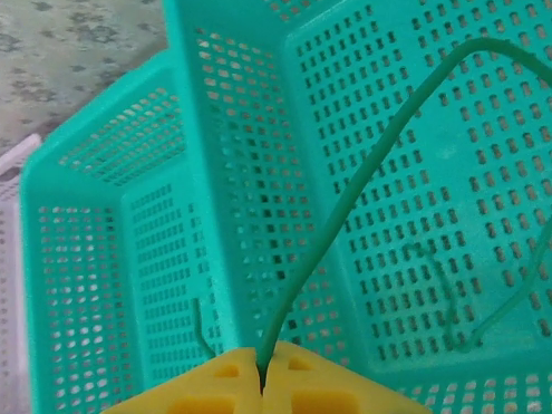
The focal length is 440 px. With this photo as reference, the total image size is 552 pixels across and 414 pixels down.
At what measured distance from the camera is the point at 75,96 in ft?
1.561

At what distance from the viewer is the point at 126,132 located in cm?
38.8

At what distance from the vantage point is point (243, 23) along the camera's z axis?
33.8cm

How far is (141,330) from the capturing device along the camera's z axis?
459 mm

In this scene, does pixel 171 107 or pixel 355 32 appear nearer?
pixel 355 32

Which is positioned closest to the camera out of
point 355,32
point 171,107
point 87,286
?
point 355,32

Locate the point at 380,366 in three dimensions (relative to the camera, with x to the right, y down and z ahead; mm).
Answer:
(72, 110, 303)

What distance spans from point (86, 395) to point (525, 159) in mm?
420

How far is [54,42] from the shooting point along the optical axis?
0.394 metres

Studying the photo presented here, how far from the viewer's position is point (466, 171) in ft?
0.927

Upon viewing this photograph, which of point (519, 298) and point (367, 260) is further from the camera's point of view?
point (367, 260)

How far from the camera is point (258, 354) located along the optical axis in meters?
0.085

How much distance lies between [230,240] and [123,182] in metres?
0.257

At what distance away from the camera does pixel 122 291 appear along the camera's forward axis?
46.4cm

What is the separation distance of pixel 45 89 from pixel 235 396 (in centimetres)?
47.8

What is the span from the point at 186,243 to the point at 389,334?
0.705 feet

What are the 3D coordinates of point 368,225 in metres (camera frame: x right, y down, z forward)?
(0.066, 0.014, 0.316)

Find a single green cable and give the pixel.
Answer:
(390, 135)
